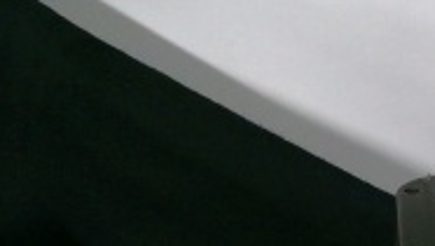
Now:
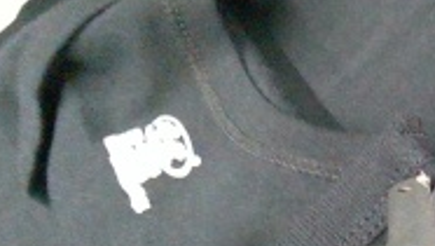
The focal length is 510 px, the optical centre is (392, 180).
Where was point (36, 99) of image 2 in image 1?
out of view
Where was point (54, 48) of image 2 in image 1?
out of view
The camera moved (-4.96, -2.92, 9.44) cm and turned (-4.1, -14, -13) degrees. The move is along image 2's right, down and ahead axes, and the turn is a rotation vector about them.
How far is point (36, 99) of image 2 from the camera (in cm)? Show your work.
Same point in image 1: out of view, so can't triangulate
Estimated depth ≈ 16.8 cm
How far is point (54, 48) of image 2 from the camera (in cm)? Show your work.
Same point in image 1: out of view, so can't triangulate
Estimated depth ≈ 16.2 cm
